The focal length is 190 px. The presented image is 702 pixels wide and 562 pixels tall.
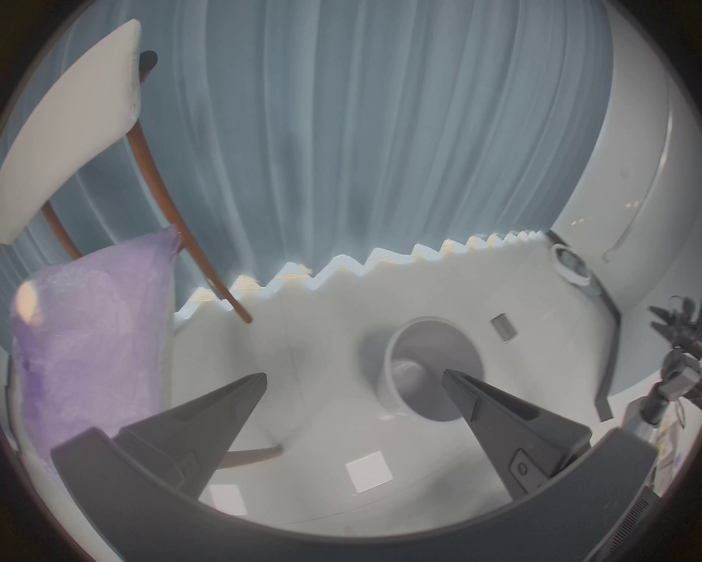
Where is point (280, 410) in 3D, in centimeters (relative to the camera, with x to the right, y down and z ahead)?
(-19.4, 35.4, 44.6)

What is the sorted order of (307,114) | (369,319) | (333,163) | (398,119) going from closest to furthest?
1. (307,114)
2. (398,119)
3. (333,163)
4. (369,319)

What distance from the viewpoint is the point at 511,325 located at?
66.9cm

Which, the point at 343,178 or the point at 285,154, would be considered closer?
the point at 285,154

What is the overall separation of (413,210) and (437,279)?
0.33 meters

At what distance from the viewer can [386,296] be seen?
28.45 inches

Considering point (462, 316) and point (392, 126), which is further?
point (462, 316)

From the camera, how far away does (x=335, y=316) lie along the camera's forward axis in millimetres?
652

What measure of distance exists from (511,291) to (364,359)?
0.85 metres

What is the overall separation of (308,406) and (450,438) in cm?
42.3

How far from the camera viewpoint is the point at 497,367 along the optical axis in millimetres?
553

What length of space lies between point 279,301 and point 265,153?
484 mm

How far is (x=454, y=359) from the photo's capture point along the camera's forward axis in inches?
16.85

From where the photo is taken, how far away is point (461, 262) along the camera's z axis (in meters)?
0.89

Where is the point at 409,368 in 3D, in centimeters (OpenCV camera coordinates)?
(18.4, 26.8, 54.6)

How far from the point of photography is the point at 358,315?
663mm

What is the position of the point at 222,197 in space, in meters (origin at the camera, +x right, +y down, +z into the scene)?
(-0.311, -0.207, 0.380)

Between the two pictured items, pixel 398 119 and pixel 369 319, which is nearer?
pixel 398 119

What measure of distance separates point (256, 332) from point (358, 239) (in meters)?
0.49

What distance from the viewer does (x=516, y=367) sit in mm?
548

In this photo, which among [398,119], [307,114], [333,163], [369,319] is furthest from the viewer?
[369,319]

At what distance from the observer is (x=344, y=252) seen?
2.534ft

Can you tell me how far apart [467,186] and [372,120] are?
0.46 metres
